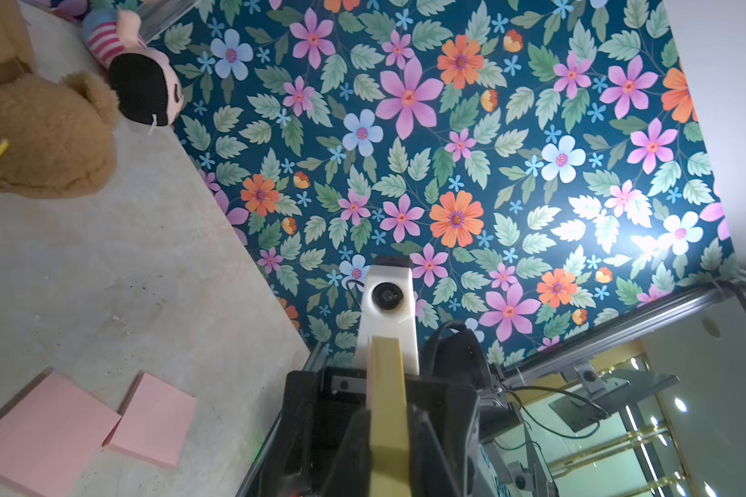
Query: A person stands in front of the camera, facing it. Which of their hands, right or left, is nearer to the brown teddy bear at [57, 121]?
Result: right
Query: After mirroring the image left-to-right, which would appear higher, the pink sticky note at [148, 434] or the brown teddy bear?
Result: the brown teddy bear
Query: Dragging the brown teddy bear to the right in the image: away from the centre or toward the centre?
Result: toward the centre
